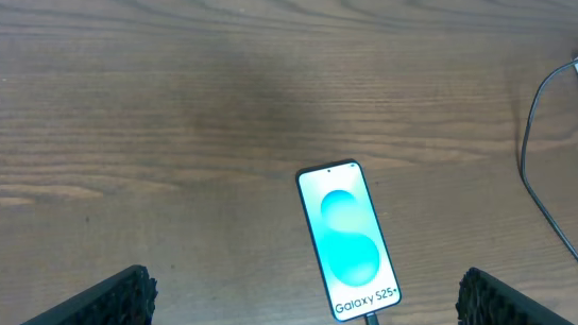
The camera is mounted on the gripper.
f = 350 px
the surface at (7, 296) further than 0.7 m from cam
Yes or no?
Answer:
No.
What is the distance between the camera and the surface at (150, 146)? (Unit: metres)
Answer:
About 0.373 m.
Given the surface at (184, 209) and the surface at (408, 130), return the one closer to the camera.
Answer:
The surface at (184, 209).
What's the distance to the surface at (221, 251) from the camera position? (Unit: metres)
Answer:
About 0.349 m.
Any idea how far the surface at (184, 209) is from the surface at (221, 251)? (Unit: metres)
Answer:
About 0.057 m.
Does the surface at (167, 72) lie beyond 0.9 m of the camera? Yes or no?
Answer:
No.
